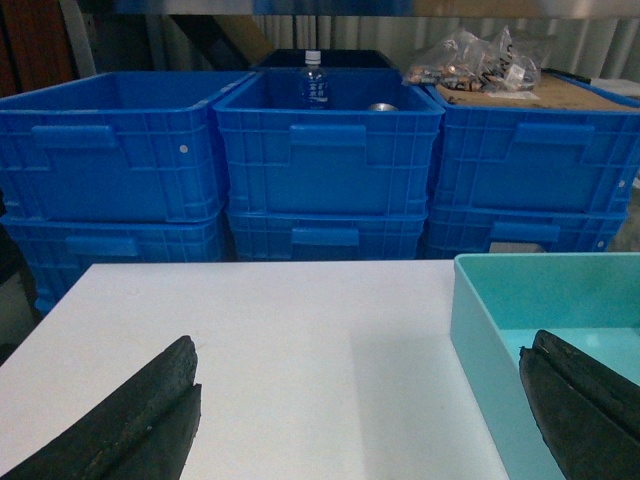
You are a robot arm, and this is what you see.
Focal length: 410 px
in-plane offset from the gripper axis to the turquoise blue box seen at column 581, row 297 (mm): right by 273 / down by 202
